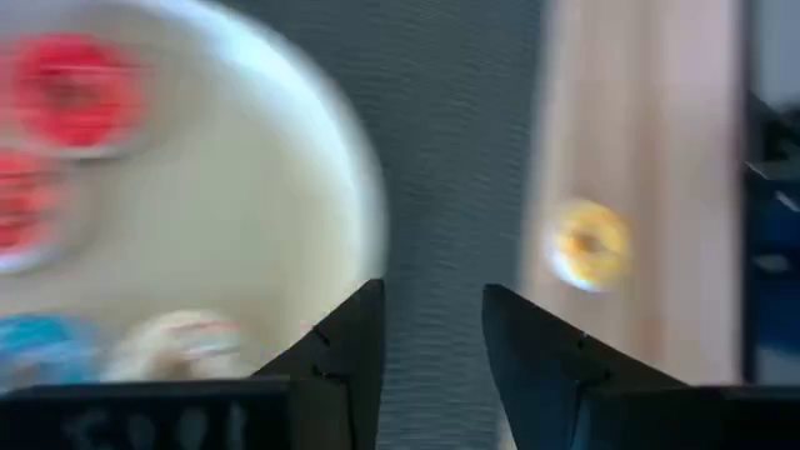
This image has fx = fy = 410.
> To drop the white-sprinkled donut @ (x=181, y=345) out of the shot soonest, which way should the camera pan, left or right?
right
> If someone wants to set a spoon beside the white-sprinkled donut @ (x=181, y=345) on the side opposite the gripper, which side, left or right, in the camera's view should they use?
left
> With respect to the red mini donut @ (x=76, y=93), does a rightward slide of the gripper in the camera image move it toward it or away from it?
away from it
